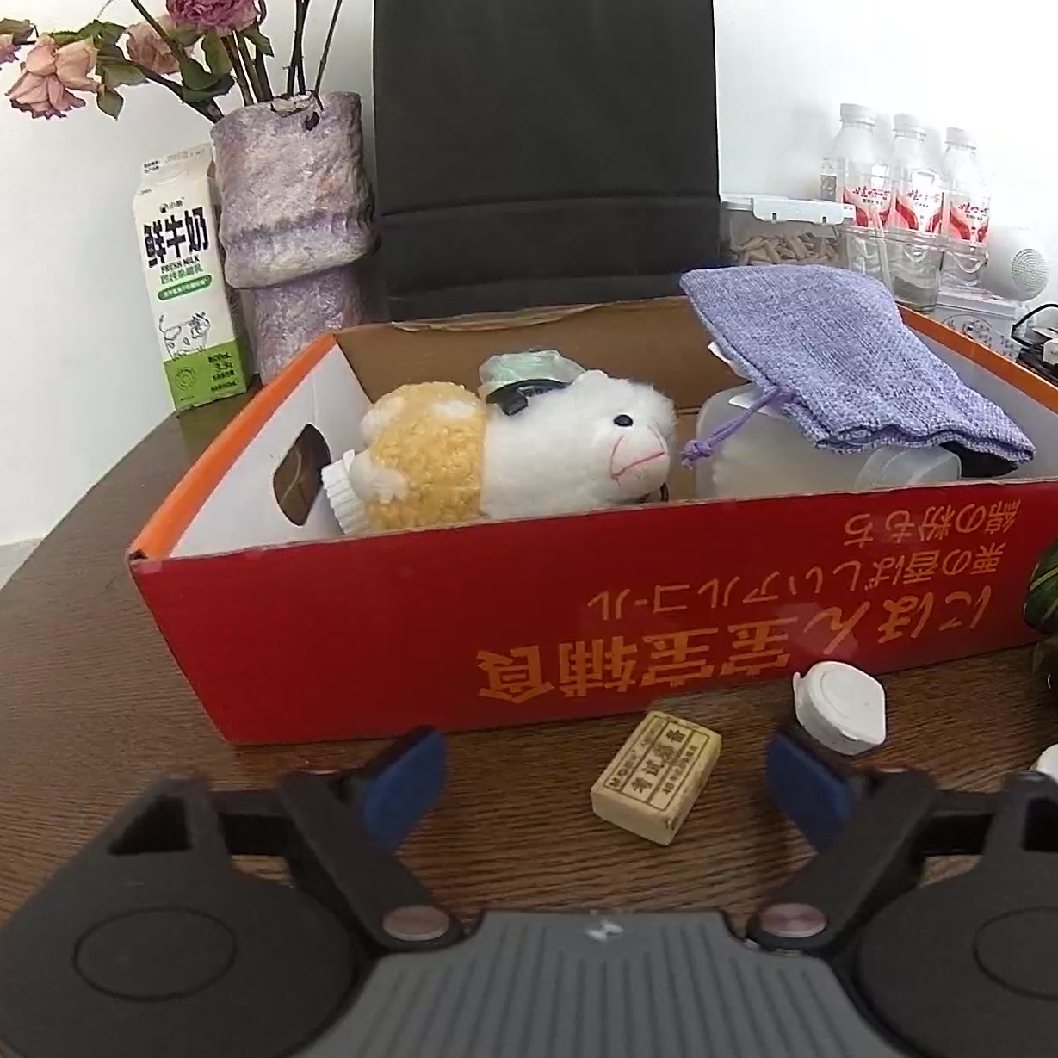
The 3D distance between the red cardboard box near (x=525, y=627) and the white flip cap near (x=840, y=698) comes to 0.088 metres.
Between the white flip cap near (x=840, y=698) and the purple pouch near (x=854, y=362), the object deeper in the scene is the purple pouch.
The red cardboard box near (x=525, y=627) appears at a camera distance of 0.156 metres.
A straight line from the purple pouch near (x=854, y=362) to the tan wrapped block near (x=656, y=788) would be 0.152 metres long.
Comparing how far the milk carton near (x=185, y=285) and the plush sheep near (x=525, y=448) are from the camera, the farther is the milk carton.
